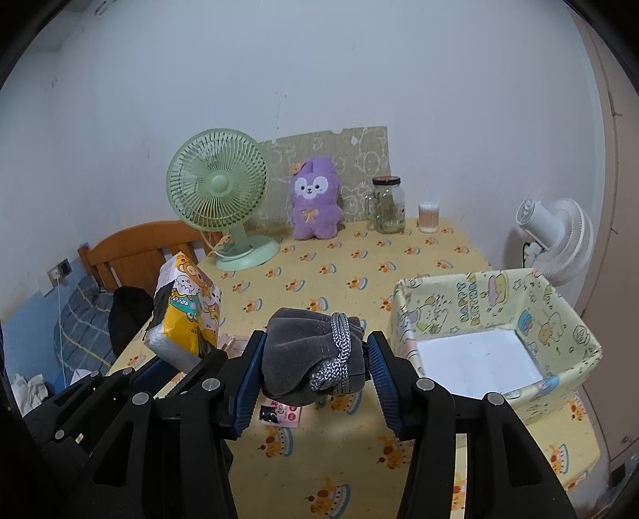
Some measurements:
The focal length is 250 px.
(1) Measure the width of the grey drawstring pouch from the image.
Solution: It's about 4.5cm across.
(2) Quick one: the purple plush or the grey drawstring pouch, which is farther out from the camera?
Solution: Farther: the purple plush
(3) What is the distance between the camera and the cotton-swab tub?
Solution: 56.1cm from the camera.
(4) How far into the scene is the green fan, counting from the camera?
Solution: It's about 41.8cm away.
